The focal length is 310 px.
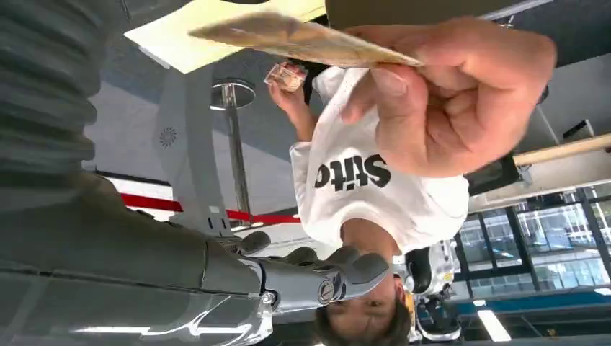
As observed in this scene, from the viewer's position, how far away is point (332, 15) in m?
0.188

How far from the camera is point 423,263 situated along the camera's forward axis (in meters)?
1.764

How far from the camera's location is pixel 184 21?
45.1 cm

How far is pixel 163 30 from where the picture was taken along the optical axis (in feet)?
1.520

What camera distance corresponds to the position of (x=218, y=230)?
4.649 feet

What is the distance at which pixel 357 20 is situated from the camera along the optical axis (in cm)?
18.2
